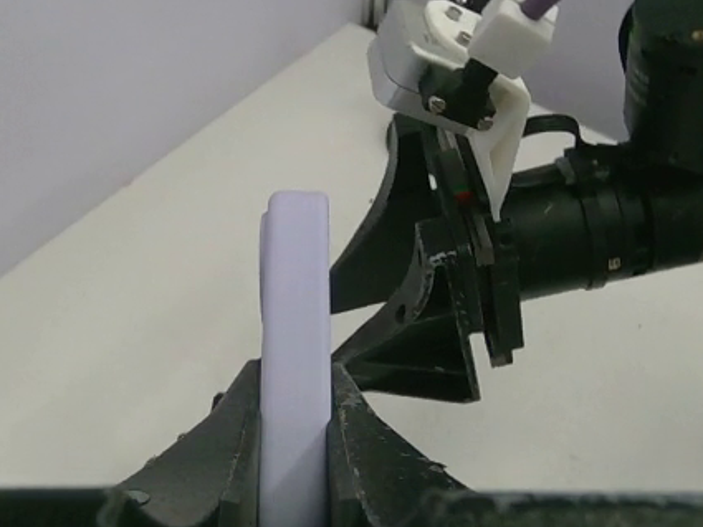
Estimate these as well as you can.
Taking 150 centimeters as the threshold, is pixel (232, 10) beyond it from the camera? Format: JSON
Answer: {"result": false}
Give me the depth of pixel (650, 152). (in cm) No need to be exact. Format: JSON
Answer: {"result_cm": 25}
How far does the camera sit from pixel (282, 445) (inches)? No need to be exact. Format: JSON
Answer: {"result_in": 4}
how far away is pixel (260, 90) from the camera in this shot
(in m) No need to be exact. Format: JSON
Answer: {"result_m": 0.82}
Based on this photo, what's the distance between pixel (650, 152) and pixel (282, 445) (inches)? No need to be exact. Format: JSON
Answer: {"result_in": 8}
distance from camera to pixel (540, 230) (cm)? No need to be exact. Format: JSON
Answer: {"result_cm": 27}
